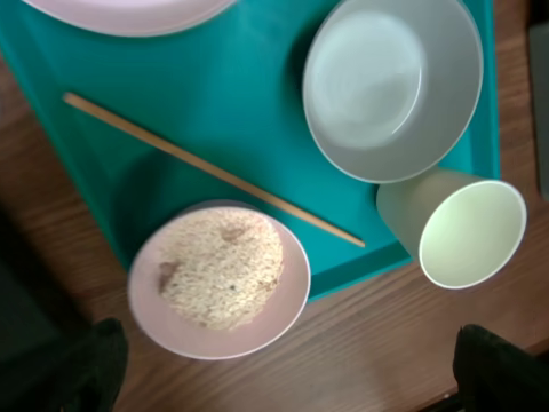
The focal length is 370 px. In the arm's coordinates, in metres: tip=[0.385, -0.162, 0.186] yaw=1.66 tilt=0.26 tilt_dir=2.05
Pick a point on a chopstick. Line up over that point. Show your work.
Chopstick: at (74, 98)
Spot straight below the gripper: (229, 164)
Gap right in the picture ≈ -0.092 m
Gap up in the picture ≈ 0.047 m
Picture right, in the arm's axes = (cos(yaw), sin(yaw)) = (cos(1.66), sin(1.66)) = (-0.089, 0.996)
Picture up, in the arm's axes = (-sin(yaw), cos(yaw)) = (-0.996, -0.089)
Move = gap right · picture right + gap up · picture up = -0.092 · (-0.089, 0.996) + 0.047 · (-0.996, -0.089) = (-0.039, -0.096) m
New position = tip + move = (0.385, -0.162) + (-0.039, -0.096) = (0.346, -0.258) m
Distance to move = √((-0.039)² + (-0.096)²) = 0.104 m
Lined up to begin with (within 0.02 m)? 0.104 ≥ 0.02, so no
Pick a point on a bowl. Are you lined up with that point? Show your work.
Bowl: at (391, 86)
Spot straight below the gripper: (229, 164)
Gap right in the picture ≈ 0.120 m
Gap up in the picture ≈ 0.054 m
Picture right, in the arm's axes = (cos(yaw), sin(yaw)) = (cos(1.66), sin(1.66)) = (-0.089, 0.996)
Picture up, in the arm's axes = (-sin(yaw), cos(yaw)) = (-0.996, -0.089)
Move = gap right · picture right + gap up · picture up = 0.120 · (-0.089, 0.996) + 0.054 · (-0.996, -0.089) = (-0.064, 0.115) m
New position = tip + move = (0.385, -0.162) + (-0.064, 0.115) = (0.321, -0.047) m
Distance to move = √((-0.064)² + 0.115²) = 0.132 m
Lined up (within 0.02 m)? 0.132 ≥ 0.02, so no
